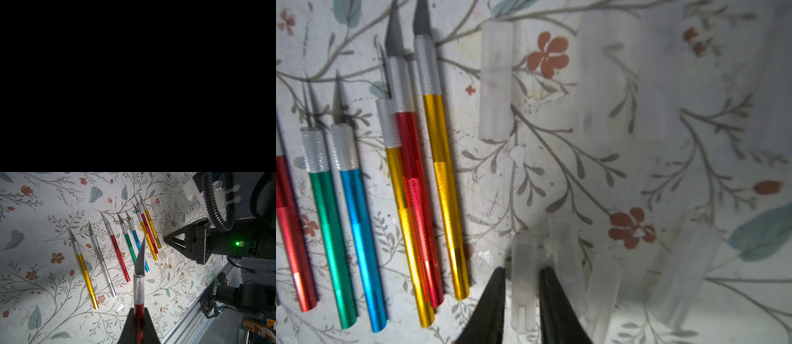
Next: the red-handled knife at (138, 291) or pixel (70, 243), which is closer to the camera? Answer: the red-handled knife at (138, 291)
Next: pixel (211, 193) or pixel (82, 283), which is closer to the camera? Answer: pixel (211, 193)
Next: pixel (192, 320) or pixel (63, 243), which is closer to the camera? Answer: pixel (63, 243)
